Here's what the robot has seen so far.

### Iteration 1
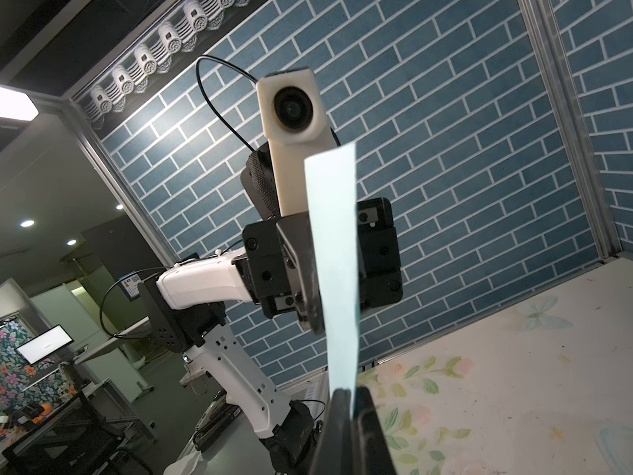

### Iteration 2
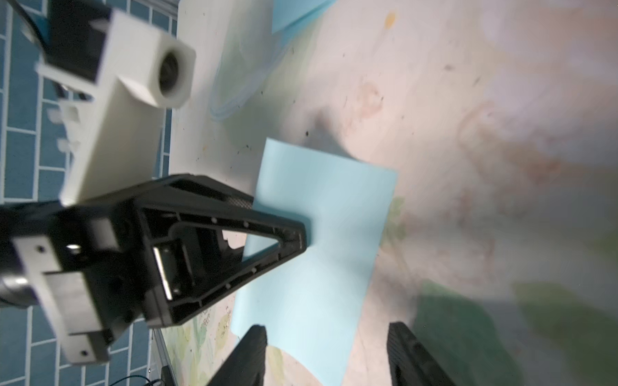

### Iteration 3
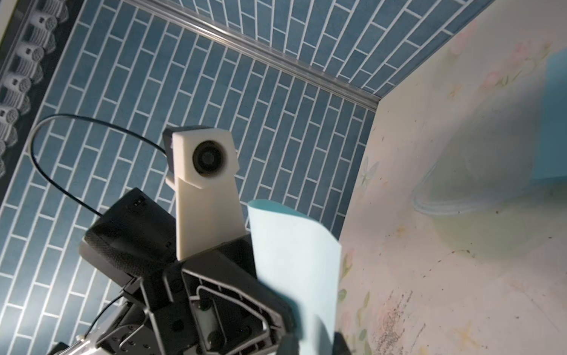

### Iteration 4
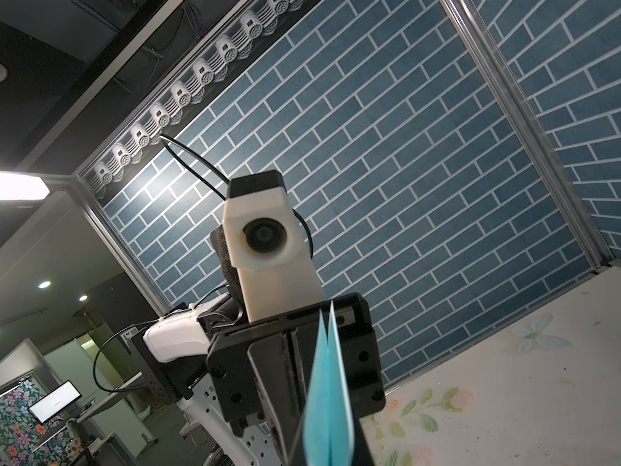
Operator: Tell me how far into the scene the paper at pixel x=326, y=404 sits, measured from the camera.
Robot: I'd estimate 7.1 cm.
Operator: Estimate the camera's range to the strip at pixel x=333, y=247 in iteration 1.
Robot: I'd say 7.9 cm.
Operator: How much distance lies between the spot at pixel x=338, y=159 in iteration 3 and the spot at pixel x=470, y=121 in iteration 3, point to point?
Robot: Approximately 45.2 cm.
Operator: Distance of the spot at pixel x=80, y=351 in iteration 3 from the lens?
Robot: 31.1 cm or so.
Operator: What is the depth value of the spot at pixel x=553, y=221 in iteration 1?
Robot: Around 59.1 cm.
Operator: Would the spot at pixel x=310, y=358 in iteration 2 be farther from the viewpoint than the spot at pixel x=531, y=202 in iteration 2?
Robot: Yes
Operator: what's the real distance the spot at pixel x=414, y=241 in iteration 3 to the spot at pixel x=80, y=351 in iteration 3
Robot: Approximately 44.6 cm.
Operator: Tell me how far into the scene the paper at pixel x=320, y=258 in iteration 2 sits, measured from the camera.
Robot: Approximately 13.5 cm.
